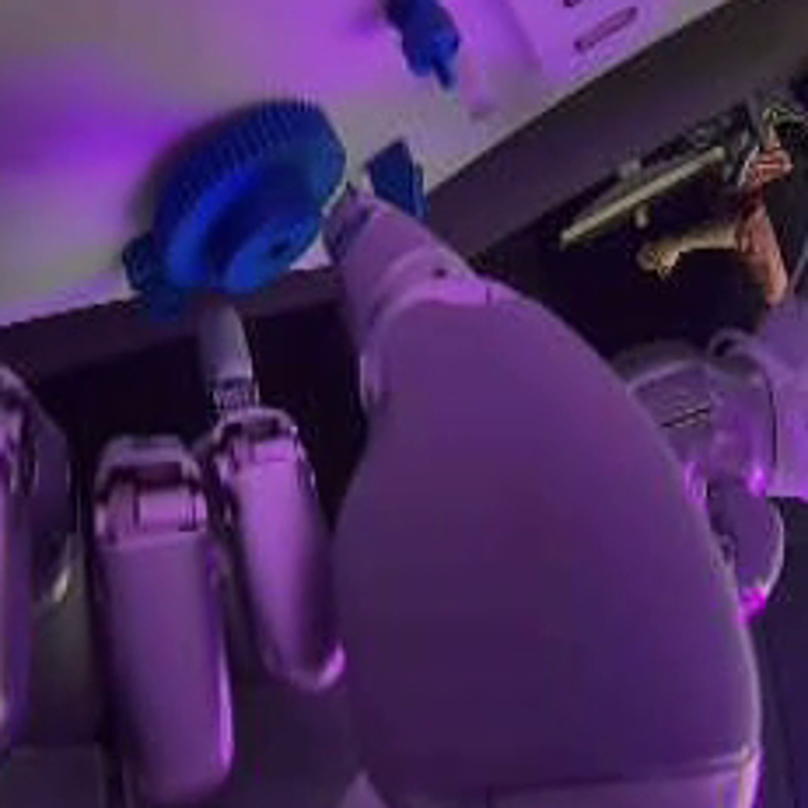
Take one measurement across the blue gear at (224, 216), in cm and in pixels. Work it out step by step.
True size ≈ 7.9 cm
Opposite edges: (142, 299), (325, 116)
Size in pixels = √((325 − 142)² + (299 − 116)²) = 259 px
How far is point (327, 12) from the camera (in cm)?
9.3
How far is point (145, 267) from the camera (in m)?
0.145
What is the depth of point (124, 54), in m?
0.074
